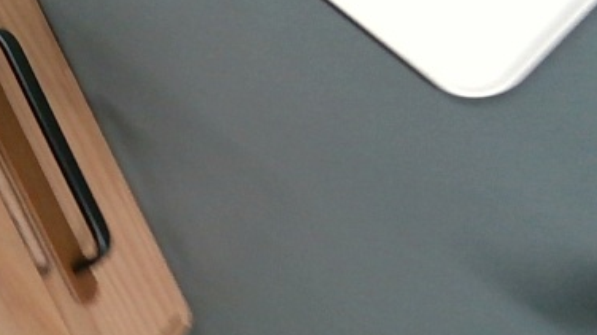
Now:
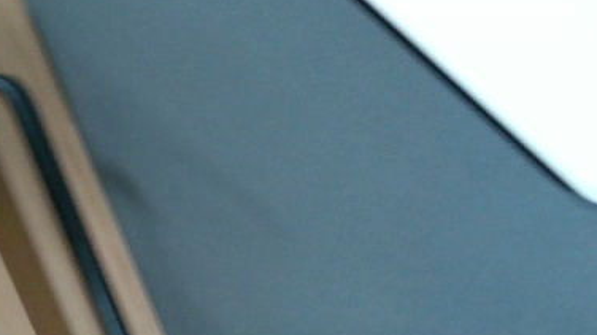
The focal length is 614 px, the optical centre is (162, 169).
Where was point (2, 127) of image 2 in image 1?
[4, 67]
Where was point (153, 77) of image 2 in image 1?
[123, 28]
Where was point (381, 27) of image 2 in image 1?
out of view
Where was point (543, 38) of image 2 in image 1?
out of view
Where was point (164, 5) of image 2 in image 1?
out of view
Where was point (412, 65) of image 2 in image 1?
[312, 2]
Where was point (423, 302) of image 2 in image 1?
[338, 187]
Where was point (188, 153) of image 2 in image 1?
[154, 84]
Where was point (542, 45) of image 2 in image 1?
out of view
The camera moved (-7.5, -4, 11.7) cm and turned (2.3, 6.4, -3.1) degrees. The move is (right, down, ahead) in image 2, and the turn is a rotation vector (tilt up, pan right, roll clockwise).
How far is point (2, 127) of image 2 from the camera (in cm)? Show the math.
In image 1: (4, 67)
Lens distortion: small
With the camera's turn undone = (4, 67) rotated by (-2.3, -6.4, 3.1) degrees = (-65, 79)
Parallax in x = -65 - 2 = -67 px
Pixels from centre = -65 - 162 = -227 px
Depth = (focal length * move right - pixels from centre * move ahead) / parallax = (614 * (-7.5) - (-227) * 11.7) / (-67) = (-4605 - (-2655.9)) / (-67) = -1949.1 / (-67) = 29.1 cm
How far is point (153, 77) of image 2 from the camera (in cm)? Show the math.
In image 1: (123, 28)
Lens distortion: small
With the camera's turn undone = (123, 28) rotated by (-2.3, -6.4, 3.1) degrees = (61, 48)
Parallax in x = 61 - 153 = -92 px
Pixels from centre = 61 - 162 = -101 px
Depth = (focal length * move right - pixels from centre * move ahead) / parallax = (614 * (-7.5) - (-101) * 11.7) / (-92) = (-4605 - (-1181.7)) / (-92) = -3423.3 / (-92) = 37.2 cm
